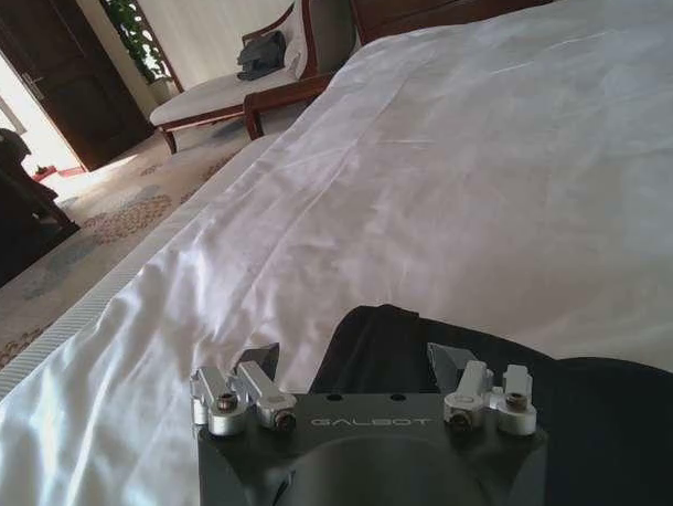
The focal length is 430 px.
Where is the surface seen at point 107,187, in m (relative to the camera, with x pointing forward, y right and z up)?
(3.632, -1.941, 0.557)

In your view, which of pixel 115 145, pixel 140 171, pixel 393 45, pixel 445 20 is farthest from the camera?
pixel 115 145

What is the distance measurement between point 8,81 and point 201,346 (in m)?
4.711

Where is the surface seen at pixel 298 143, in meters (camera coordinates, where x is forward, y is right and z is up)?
(0.937, -0.083, 0.238)

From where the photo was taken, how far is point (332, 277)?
496 millimetres

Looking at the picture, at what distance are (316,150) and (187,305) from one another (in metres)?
0.413

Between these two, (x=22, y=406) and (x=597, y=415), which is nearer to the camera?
(x=597, y=415)

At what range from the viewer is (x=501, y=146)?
603 mm

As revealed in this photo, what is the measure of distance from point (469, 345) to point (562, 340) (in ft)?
0.247

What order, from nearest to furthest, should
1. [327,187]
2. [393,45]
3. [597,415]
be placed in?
[597,415], [327,187], [393,45]

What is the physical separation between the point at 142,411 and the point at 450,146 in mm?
539

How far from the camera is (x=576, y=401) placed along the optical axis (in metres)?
0.281

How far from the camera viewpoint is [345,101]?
1035 millimetres

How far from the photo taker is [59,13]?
3993 mm

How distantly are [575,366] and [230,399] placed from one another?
27.2cm

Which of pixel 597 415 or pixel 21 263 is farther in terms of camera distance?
pixel 21 263

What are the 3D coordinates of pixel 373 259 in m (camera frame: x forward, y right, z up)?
(0.501, 0.043, -0.007)

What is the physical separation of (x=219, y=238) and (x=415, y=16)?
2.550 metres

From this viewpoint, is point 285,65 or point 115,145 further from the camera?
point 115,145

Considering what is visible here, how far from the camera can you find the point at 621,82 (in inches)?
24.83

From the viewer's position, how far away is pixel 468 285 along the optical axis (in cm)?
42.3

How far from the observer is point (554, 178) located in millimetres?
501

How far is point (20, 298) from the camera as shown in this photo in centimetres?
236.4
